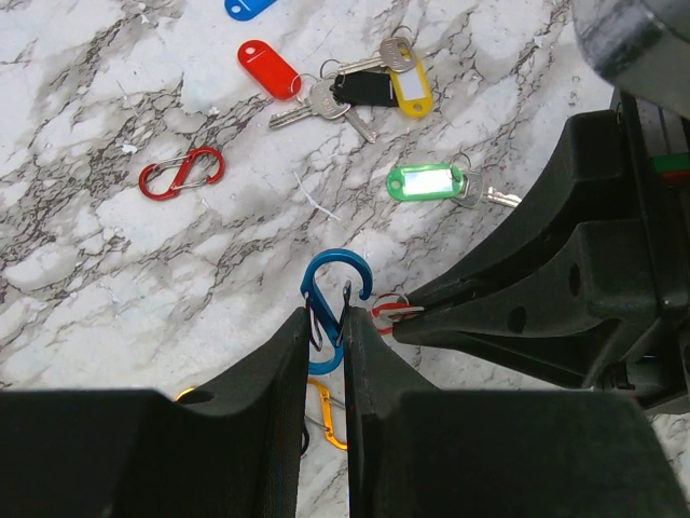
Compute the depth of the spot at pixel 256,405 in camera coordinates.
Answer: 6.5 cm
Compute the depth of the spot at pixel 287,410 in camera coordinates.
Answer: 8.0 cm
Compute the depth of the spot at pixel 612,210 in camera coordinates.
Answer: 10.5 cm
Compute the depth of the spot at pixel 628,141 in camera coordinates.
Answer: 9.7 cm
Compute the depth of the spot at pixel 409,326 in camera coordinates.
Answer: 18.3 cm
